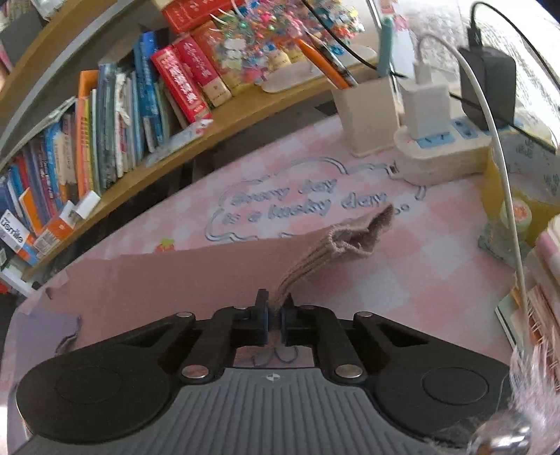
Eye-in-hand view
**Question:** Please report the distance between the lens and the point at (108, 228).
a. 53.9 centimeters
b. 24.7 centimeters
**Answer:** a.

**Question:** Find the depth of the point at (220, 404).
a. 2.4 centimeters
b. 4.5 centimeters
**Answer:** b.

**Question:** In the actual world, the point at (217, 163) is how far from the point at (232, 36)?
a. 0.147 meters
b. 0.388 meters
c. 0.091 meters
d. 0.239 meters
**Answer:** d.

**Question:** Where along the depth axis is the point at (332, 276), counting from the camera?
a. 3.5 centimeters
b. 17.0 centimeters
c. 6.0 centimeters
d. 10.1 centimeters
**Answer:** b.

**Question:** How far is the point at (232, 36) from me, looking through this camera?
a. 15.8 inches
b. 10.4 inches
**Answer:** b.

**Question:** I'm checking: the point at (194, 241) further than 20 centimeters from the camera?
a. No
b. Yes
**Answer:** b.

